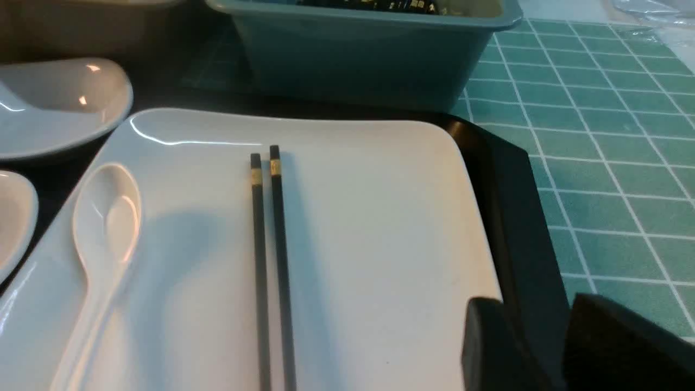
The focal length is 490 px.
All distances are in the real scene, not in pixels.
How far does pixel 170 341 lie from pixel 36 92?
0.26 metres

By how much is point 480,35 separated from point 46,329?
326 millimetres

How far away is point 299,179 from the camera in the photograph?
0.33m

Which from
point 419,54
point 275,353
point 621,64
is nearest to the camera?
point 275,353

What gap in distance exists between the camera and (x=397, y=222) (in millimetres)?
305

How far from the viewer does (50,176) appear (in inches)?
12.81

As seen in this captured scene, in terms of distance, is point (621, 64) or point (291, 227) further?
point (621, 64)

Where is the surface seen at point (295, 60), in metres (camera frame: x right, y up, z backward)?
(-0.049, 0.114, -0.390)

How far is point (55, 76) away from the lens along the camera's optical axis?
0.39 m

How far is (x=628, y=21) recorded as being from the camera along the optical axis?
23.89 inches

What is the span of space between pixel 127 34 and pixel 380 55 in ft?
0.64

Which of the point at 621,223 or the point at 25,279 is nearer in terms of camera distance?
the point at 25,279

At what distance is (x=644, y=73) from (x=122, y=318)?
20.24 inches

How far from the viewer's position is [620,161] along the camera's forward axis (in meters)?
0.38

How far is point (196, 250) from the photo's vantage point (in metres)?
0.28

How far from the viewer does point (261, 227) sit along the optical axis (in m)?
0.30

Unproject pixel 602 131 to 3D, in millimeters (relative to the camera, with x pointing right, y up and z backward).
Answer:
(205, 61, -412)
